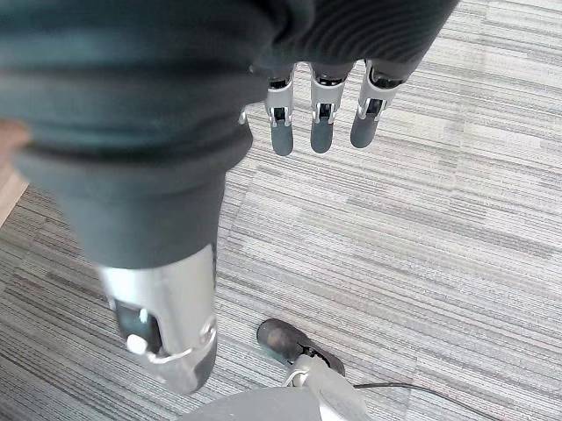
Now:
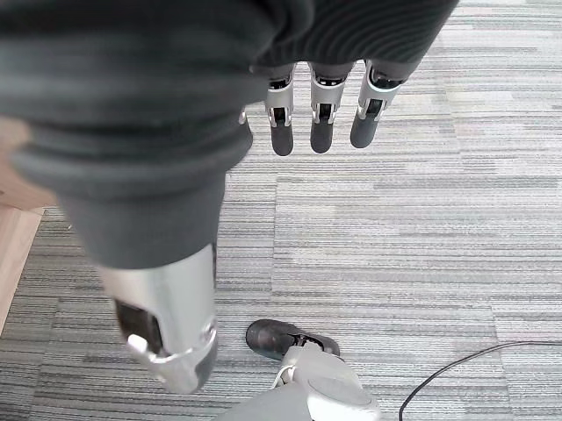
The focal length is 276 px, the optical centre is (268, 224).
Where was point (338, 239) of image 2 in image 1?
[292, 241]
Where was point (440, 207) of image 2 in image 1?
[406, 241]
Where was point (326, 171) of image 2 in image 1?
[306, 172]
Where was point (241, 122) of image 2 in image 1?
on the gripper
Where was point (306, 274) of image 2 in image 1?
[249, 264]
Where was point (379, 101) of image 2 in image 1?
on the gripper
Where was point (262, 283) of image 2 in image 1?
hidden
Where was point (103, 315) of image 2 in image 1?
[69, 244]
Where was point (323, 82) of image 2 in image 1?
on the gripper
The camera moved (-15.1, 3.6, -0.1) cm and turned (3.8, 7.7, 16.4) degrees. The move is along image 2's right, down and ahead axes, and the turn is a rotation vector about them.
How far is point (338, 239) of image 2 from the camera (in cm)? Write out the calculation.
Same point in image 1: (292, 241)
Lens distortion: small
Without the rotation = (292, 241) rotated by (-3.8, -7.7, -16.4) degrees = (262, 257)
Disparity in x = 262 - 338 = -76 px
Pixels from centre = 262 - 268 = -6 px
Depth = (focal length * move right - pixels from centre * move ahead) / disparity = (276 * (-15.1) - (-6) * (-0.1)) / (-76) = (-4167.6 - 0.6) / (-76) = -4168.2 / (-76) = 54.8 cm
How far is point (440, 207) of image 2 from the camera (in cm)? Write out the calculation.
Same point in image 1: (406, 241)
Lens distortion: small
Without the rotation = (406, 241) rotated by (-3.8, -7.7, -16.4) degrees = (365, 225)
Disparity in x = 365 - 440 = -75 px
Pixels from centre = 365 - 268 = 97 px
Depth = (focal length * move right - pixels from centre * move ahead) / disparity = (276 * (-15.1) - 97 * (-0.1)) / (-75) = (-4167.6 - (-9.7)) / (-75) = -4157.9 / (-75) = 55.4 cm
